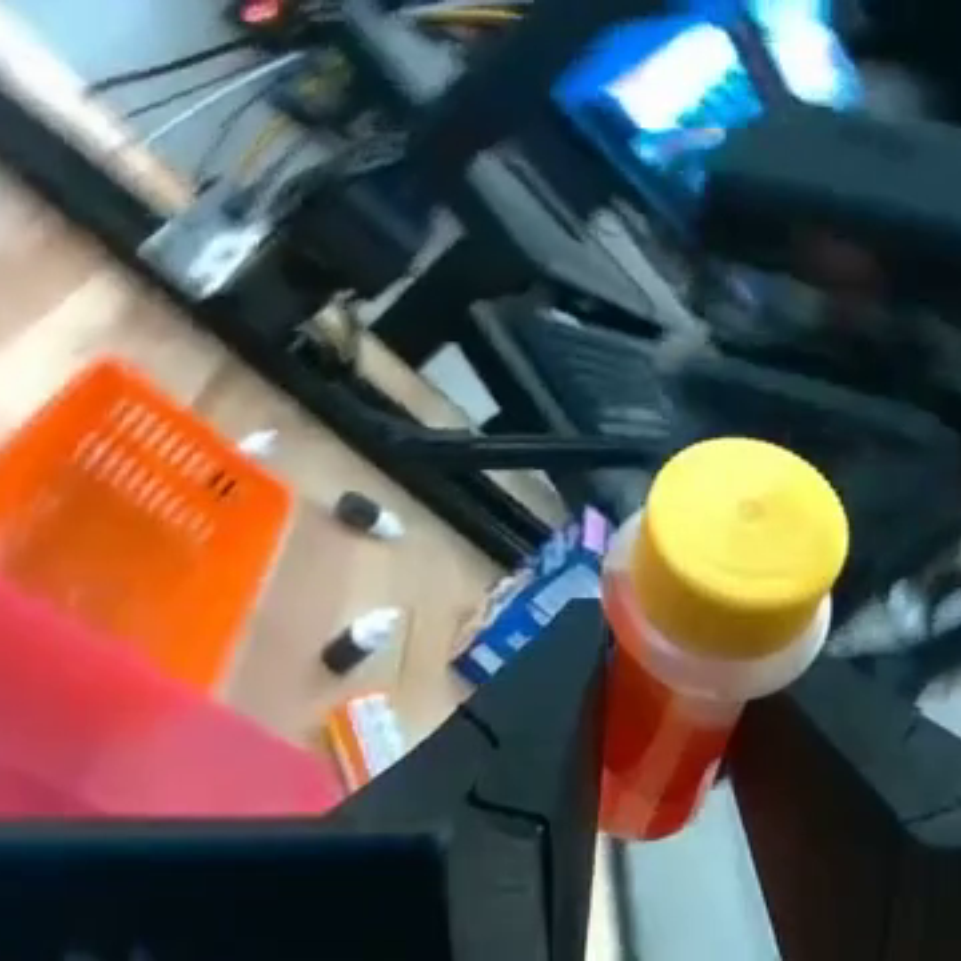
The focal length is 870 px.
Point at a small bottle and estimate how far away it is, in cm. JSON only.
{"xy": [727, 551], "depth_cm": 6.5}
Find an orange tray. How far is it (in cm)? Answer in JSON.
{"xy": [124, 516], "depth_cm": 42.3}
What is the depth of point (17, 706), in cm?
30.3
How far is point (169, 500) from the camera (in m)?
0.432
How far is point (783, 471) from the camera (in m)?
0.069
